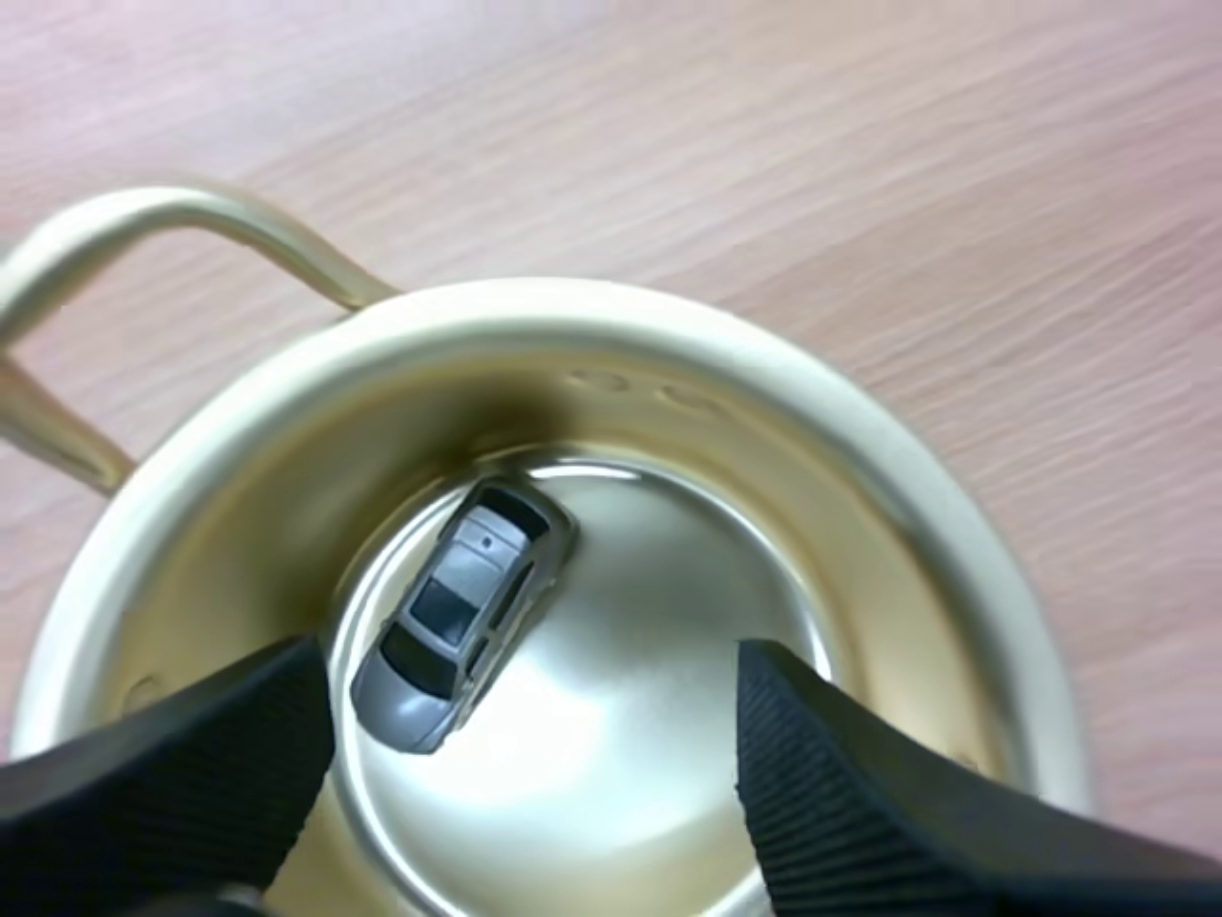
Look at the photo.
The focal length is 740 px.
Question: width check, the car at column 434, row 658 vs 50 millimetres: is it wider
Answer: no

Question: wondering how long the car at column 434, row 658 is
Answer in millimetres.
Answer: 72 millimetres

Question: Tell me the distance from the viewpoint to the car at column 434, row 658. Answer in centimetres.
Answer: 17.1 centimetres

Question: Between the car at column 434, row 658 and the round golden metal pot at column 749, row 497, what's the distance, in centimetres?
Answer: 8.2 centimetres

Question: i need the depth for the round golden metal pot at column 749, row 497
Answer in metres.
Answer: 0.171 metres

